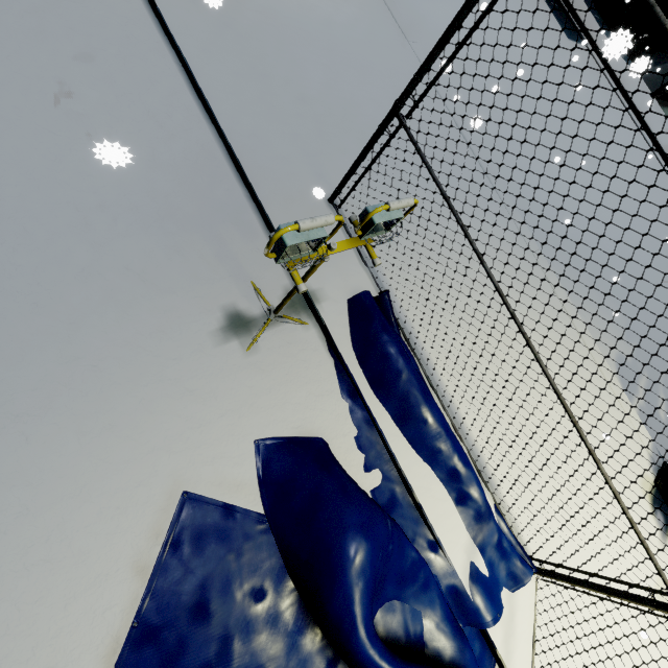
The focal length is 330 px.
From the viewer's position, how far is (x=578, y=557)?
177 inches

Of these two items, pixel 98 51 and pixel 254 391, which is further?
pixel 98 51

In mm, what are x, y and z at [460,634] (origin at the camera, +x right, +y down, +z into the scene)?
(1279, 3027, 3369)

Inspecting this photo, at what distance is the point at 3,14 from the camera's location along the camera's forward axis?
10.9 feet

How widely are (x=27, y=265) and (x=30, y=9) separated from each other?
294 cm

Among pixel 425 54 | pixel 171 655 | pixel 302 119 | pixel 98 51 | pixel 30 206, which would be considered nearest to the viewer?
pixel 171 655

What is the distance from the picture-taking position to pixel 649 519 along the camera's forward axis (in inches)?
218

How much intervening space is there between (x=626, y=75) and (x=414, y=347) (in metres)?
22.5

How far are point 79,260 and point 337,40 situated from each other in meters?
5.62

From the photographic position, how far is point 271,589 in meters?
2.83

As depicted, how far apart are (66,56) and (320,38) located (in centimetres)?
379

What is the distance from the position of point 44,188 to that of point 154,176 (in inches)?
37.4

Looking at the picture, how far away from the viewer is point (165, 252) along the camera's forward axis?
3.33 metres

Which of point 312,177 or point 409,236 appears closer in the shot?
point 312,177

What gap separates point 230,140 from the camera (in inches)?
155

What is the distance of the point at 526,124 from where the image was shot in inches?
361

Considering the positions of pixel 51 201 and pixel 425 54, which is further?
pixel 425 54

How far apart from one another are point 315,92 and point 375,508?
5575mm

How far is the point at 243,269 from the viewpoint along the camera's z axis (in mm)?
3672

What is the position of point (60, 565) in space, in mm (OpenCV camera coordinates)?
(-1899, 1602, 2314)

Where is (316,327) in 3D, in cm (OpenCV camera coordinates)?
(-20, -8, 387)

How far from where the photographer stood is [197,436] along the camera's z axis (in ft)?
9.70

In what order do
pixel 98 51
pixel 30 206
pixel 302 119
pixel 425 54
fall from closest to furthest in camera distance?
pixel 30 206 < pixel 98 51 < pixel 302 119 < pixel 425 54
